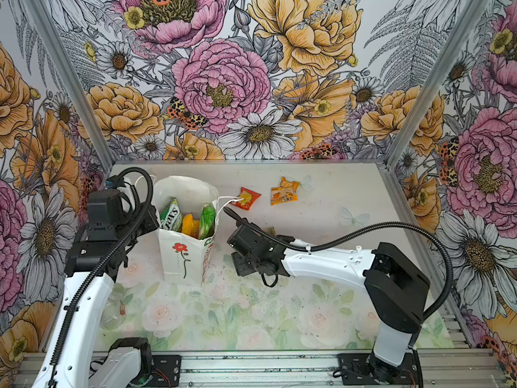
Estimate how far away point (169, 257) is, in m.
0.786
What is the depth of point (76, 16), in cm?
83.3
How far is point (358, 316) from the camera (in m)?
0.846
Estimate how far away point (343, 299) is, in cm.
87.2
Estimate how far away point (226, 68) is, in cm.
96.3
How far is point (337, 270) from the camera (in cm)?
52.9
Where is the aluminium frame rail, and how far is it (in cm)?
(223, 369), 76.8 cm
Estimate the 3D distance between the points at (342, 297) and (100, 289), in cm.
68.5
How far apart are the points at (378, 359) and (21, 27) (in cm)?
117.7
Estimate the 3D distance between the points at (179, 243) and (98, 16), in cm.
67.8
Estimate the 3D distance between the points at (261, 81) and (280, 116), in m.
0.156
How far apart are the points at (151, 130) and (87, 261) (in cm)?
74.6
